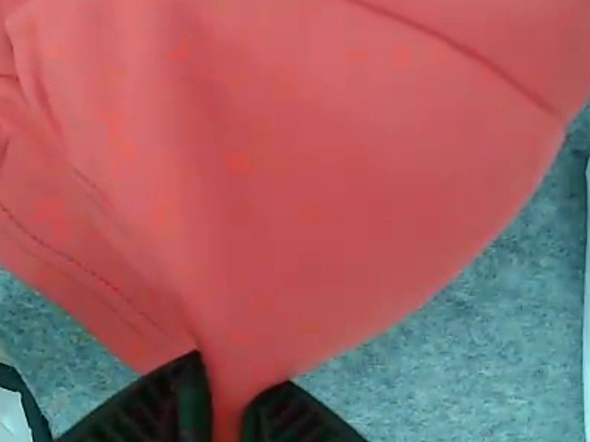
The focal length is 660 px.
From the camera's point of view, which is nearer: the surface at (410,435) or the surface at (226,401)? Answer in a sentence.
Pretty sure it's the surface at (226,401).

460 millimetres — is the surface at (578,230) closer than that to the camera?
yep

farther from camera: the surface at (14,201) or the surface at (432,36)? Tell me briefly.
The surface at (14,201), I'd say.

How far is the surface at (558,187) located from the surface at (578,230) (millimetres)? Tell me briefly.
~17 millimetres

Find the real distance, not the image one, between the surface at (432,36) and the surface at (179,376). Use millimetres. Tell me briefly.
approx 98 millimetres

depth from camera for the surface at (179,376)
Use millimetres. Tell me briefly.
125 millimetres or so.

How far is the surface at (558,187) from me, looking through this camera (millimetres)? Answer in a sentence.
It's roughly 218 millimetres from the lens.

